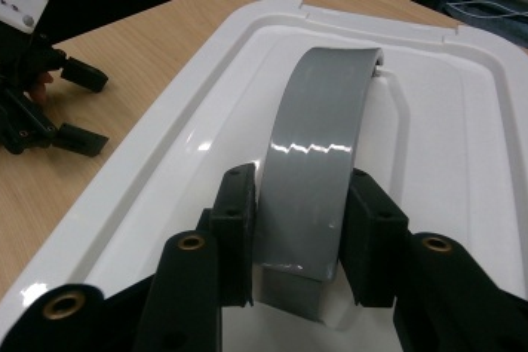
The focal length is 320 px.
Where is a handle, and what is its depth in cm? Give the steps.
Pixel: (315, 178)
Edge pixels: (264, 168), (347, 185)
Size in the image = √((347 - 264)² + (185 - 168)²) = 85 px
Real size ≈ 2.0 cm
Depth = focal length × real size / size in the image = 320 × 2.0 / 85 = 7.5 cm
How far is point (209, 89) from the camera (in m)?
0.17
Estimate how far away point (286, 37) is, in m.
0.19
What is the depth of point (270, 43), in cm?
18.9
